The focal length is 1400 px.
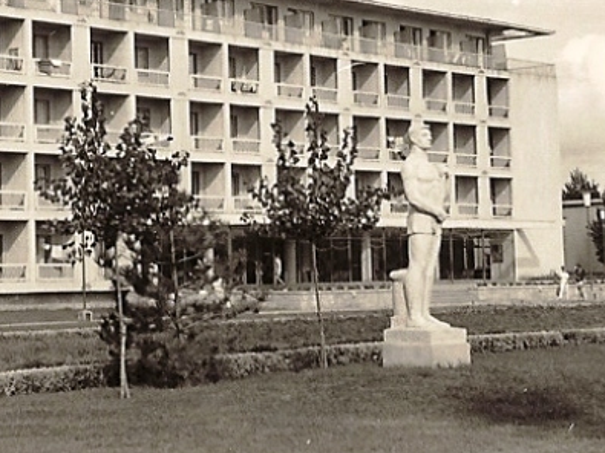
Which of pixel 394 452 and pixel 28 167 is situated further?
pixel 28 167

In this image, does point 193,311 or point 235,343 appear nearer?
point 193,311

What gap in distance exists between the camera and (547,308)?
39607 mm

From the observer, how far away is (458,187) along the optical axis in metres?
73.5

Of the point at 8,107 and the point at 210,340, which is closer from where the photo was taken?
the point at 210,340

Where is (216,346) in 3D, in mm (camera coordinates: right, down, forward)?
(-1266, 1772, 20649)

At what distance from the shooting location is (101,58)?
2280 inches

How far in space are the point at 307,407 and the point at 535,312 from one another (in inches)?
790

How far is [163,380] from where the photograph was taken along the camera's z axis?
65.9ft

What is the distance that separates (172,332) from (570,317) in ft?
52.7

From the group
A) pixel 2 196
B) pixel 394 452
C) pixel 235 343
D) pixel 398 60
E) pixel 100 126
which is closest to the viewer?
pixel 394 452

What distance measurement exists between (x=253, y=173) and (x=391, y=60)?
1013 cm

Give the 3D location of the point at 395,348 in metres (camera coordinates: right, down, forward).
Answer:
(1.35, 1.76, 20.45)

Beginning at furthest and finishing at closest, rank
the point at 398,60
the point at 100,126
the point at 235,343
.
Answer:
the point at 398,60 → the point at 235,343 → the point at 100,126

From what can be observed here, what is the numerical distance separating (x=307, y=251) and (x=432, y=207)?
46312mm

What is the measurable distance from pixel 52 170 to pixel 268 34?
44.6ft

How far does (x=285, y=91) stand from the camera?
212ft

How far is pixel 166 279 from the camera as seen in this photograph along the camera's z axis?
19.9 m

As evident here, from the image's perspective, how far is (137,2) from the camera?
59330mm

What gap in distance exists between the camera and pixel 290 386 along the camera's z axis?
1915 cm

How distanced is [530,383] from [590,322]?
14382 mm

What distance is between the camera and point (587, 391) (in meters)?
18.0

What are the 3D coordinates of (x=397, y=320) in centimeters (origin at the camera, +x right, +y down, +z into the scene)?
(141, 140, 2100)
